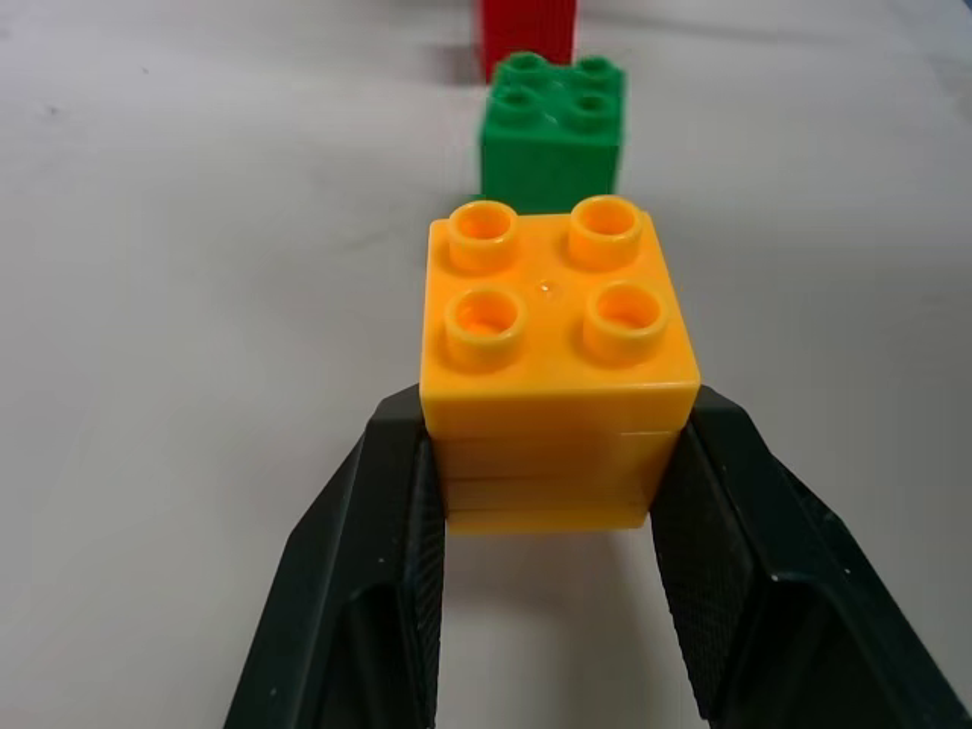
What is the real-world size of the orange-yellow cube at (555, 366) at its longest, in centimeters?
4.9 cm or so.
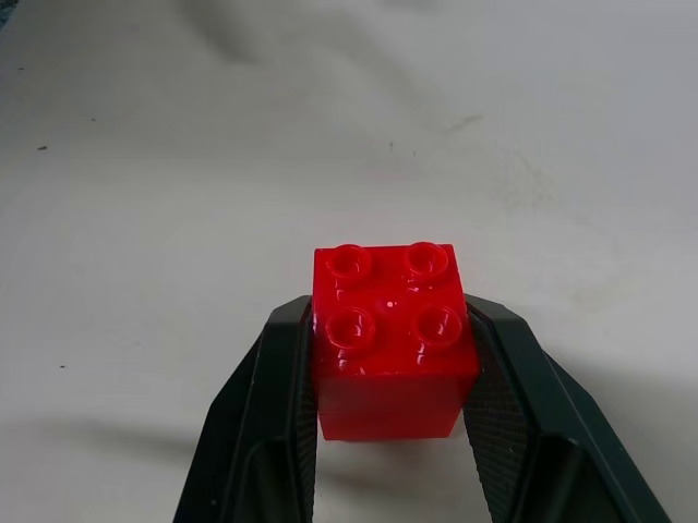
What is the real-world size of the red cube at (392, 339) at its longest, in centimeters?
4.3 cm or so.
